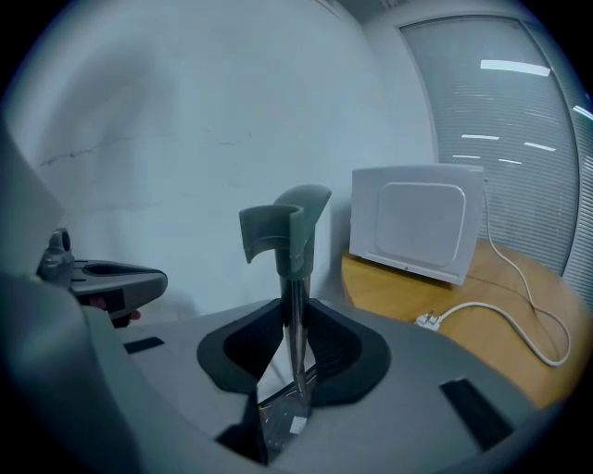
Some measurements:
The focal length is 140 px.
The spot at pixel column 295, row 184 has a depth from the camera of 33.6 centimetres.
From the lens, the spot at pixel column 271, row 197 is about 30.2 centimetres away.
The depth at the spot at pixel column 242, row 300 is 29.7 centimetres.
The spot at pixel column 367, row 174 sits 30.9 centimetres from the camera.
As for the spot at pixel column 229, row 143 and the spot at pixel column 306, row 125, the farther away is the spot at pixel column 306, row 125.
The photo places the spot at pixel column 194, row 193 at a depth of 20.2 centimetres.
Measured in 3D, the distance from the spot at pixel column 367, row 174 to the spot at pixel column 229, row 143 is 31.3 centimetres.
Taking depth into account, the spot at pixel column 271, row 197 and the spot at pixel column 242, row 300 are 24.7 centimetres apart.
